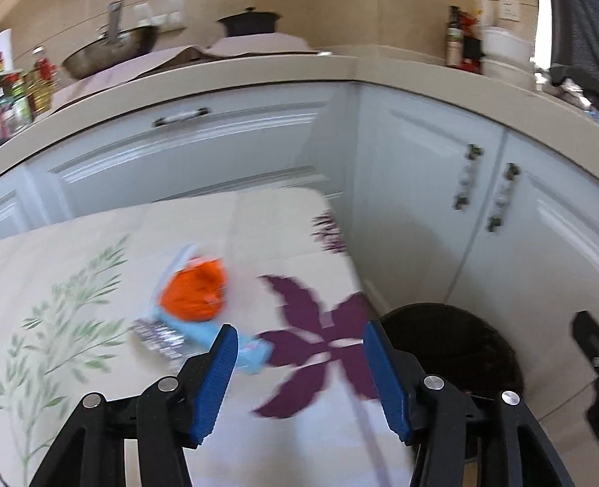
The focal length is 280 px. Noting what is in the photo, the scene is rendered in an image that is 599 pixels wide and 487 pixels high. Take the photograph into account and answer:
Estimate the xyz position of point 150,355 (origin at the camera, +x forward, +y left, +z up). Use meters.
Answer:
(0.166, 0.108, -0.079)

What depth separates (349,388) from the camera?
0.149m

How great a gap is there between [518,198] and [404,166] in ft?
0.903

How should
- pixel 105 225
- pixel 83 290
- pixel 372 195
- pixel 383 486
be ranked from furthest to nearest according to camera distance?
pixel 372 195 → pixel 105 225 → pixel 83 290 → pixel 383 486

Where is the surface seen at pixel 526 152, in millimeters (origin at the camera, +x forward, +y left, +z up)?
(280, -322, 137)

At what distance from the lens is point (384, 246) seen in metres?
0.708

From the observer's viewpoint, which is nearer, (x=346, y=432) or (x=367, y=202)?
(x=346, y=432)

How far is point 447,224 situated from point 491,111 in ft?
0.791

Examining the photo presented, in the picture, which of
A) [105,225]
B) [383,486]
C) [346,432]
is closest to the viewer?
[383,486]

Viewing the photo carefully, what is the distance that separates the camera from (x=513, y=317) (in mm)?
357

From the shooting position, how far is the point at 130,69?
0.444 metres

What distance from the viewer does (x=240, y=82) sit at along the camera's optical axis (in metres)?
0.486

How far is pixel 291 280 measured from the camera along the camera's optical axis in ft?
0.740

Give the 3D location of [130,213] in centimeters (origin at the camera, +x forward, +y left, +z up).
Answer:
(33.1, 23.4, 4.4)

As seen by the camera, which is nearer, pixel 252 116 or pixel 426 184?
pixel 426 184

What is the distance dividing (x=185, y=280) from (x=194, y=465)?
0.119 metres

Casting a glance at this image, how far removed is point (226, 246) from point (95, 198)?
0.470 meters

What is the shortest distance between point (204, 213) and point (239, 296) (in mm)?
145

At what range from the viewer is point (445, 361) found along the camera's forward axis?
0.425 m

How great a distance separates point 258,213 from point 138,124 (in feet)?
1.253

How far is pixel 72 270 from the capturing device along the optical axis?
241mm

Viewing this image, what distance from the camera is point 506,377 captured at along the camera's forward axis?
1.007 feet

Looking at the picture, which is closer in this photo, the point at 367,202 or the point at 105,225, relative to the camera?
the point at 105,225
